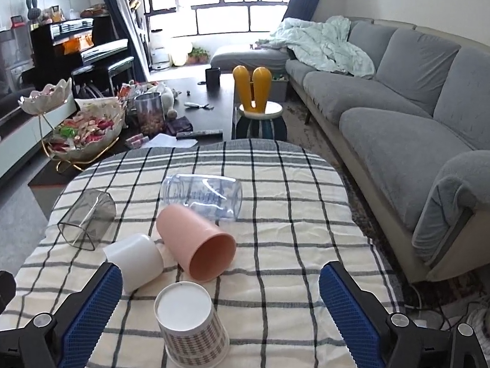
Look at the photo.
Which is more close to camera, the yellow-eared stool or the pink cup at (198, 244)?
=> pink cup
Which is more close to camera, the white cup at (134, 254) or the patterned paper cup at (196, 339)?
=> patterned paper cup
Measure longest side of the pink cup at (198, 244). Report lengths in centimetres.
=> 11.8
For the pink cup at (198, 244), is its width over 3 cm? Reply YES or NO.
=> YES
